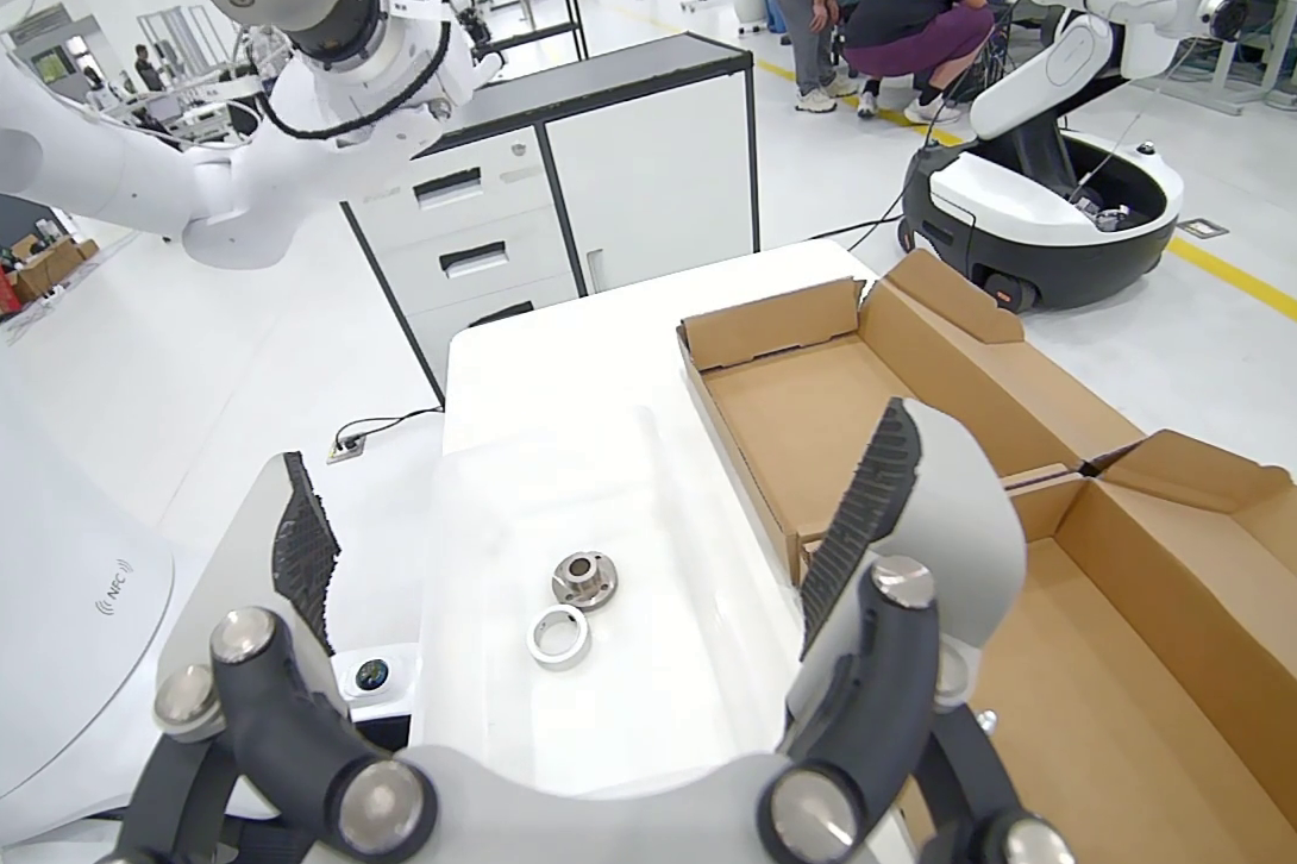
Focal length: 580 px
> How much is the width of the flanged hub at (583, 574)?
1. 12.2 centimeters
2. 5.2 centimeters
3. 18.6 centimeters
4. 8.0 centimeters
2.
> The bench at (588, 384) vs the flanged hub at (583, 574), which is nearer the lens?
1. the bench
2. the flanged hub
2.
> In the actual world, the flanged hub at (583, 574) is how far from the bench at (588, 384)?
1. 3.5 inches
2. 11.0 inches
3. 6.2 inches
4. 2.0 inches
2.
